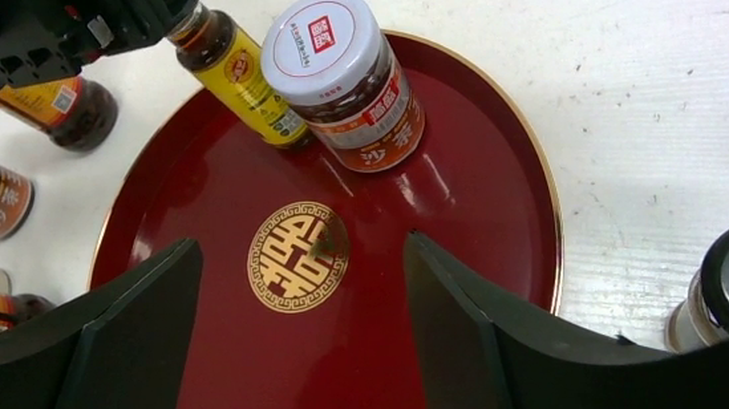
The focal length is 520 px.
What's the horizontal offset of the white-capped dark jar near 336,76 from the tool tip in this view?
right by 1.4 centimetres
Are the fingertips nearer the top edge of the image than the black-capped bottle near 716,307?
yes
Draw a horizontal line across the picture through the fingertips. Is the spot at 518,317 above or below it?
below
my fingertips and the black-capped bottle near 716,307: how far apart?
11.3 centimetres
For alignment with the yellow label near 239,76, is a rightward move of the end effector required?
no
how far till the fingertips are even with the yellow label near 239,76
14.6 centimetres
